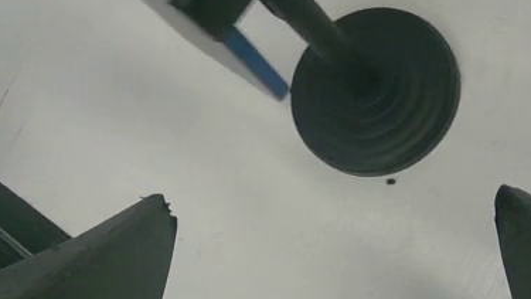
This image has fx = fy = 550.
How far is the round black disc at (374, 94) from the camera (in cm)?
34.5
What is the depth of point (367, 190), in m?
0.349
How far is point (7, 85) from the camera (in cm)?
49.3
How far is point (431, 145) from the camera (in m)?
0.334
